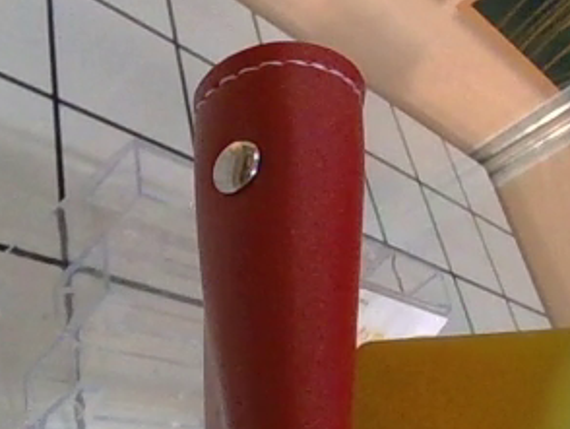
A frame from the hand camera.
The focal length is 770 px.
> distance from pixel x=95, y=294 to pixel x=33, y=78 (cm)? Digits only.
12.2
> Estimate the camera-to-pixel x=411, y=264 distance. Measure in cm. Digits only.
61.4
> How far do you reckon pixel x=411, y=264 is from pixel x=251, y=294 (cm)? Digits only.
54.4
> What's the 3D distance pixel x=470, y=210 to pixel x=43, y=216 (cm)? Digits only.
53.6
